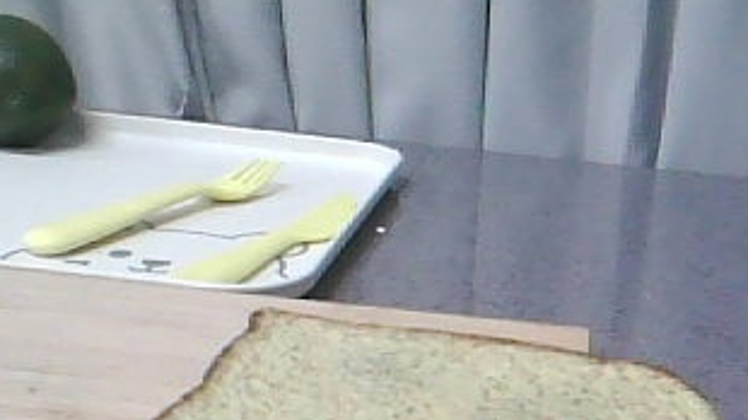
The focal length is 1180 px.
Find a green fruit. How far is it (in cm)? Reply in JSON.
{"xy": [6, 76], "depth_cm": 61.4}
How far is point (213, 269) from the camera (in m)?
0.47
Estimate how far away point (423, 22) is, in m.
0.74
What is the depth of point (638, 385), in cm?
33.9
